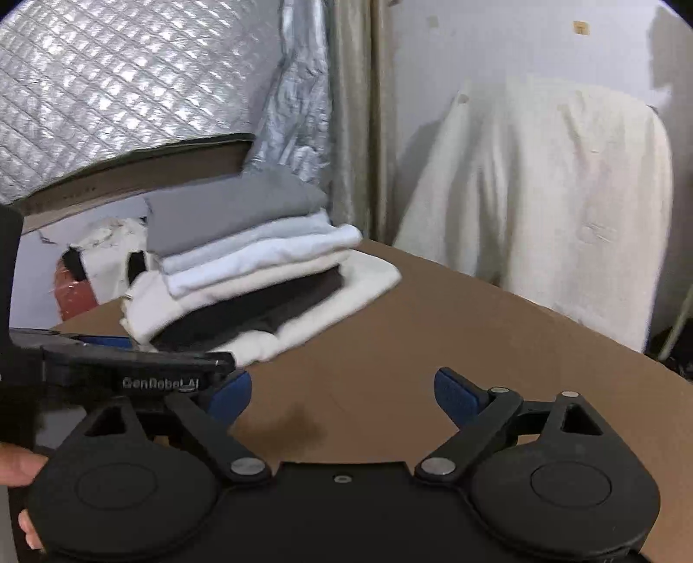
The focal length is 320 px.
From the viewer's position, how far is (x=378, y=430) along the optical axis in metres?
0.375

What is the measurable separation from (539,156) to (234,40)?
96.1 centimetres

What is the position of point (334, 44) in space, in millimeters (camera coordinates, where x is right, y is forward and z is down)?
(-23, 978, -1003)

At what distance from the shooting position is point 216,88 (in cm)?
78.8

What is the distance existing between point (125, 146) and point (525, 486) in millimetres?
1048

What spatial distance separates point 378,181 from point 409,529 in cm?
129.8

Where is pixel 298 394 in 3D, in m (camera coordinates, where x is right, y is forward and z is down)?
(-0.056, 0.426, 0.124)

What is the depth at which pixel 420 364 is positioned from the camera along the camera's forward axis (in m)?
0.473

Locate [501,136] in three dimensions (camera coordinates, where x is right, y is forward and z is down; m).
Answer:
(0.417, 0.694, -0.430)

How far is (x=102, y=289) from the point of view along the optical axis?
639mm

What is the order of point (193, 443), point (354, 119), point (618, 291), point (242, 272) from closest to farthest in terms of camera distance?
point (193, 443) < point (242, 272) < point (618, 291) < point (354, 119)

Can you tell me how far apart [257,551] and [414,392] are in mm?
415

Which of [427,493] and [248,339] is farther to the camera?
[248,339]

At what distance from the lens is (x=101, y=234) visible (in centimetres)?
67.8

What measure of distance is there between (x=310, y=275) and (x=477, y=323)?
1.005ft

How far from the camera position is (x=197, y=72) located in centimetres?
73.2

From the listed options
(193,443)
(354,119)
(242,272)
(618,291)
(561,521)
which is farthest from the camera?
(354,119)

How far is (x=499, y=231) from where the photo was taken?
74.9cm

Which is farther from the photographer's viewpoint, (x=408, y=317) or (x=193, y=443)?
(x=408, y=317)

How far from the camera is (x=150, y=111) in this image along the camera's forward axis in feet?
2.317

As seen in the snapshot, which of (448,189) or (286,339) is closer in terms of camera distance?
(286,339)

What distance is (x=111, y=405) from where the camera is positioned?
2.84 inches

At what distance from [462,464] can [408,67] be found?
1.431m
